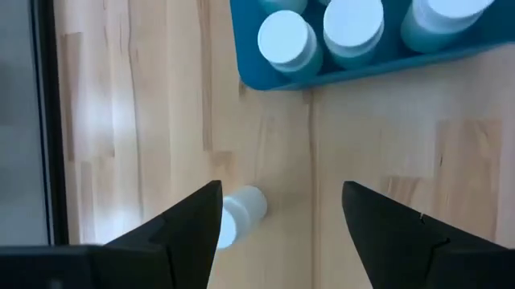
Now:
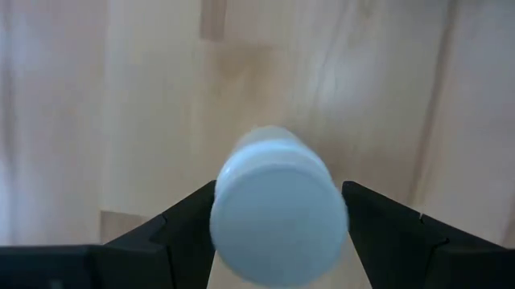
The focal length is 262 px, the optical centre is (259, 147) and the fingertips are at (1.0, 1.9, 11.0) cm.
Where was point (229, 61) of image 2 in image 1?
[216, 159]
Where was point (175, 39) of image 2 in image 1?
[193, 152]
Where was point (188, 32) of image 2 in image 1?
[198, 148]
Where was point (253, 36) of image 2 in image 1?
[224, 147]
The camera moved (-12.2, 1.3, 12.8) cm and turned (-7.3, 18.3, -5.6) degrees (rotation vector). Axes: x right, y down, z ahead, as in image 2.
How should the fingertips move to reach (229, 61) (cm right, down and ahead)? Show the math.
Match in image 1: (216, 159)
Lens distortion: small
Corrected for the turn = (216, 159) rotated by (7.3, -18.3, 5.6) degrees = (122, 116)
Disparity in x = 122 − 229 = -107 px
Pixels from centre = 122 − 259 = -137 px
Depth = (focal length × move right − pixels from centre × move ahead) / disparity = (262 × (-12.2) − (-137) × 12.8) / (-107) = (-3196.4 − (-1753.6)) / (-107) = -1442.8 / (-107) = 13.5 cm
Right of the camera = (x − centre x) × depth / focal length = (229 − 259) × 13.5 / 262 = -1.5 cm
Down from the camera = (y − centre y) × depth / focal length = (61 − 147) × 13.5 / 262 = -4.4 cm
From the fingertips = (right, down, depth) − fingertips = (-1.5, -4.4, 13.5) − (1.0, 1.9, 11.0) = (-2.5, -6.3, 2.5) cm
Would closing now pinch that exact spot? no
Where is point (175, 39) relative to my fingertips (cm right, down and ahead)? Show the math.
Match in image 1: (193, 152)
Lens distortion: small
Corrected for the turn = (193, 152) rotated by (7.3, -18.3, 5.6) degrees = (93, 104)
Disparity in x = 93 − 175 = -82 px
Pixels from centre = 93 − 259 = -166 px
Depth = (focal length × move right − pixels from centre × move ahead) / disparity = (262 × (-12.2) − (-166) × 12.8) / (-82) = (-3196.4 − (-2124.8)) / (-82) = -1071.6 / (-82) = 13.1 cm
Right of the camera = (x − centre x) × depth / focal length = (175 − 259) × 13.1 / 262 = -4.2 cm
Down from the camera = (y − centre y) × depth / focal length = (39 − 147) × 13.1 / 262 = -5.4 cm
From the fingertips = (right, down, depth) − fingertips = (-4.2, -5.4, 13.1) − (1.0, 1.9, 11.0) = (-5.2, -7.3, 2.1) cm
Would closing now pinch that exact spot? no
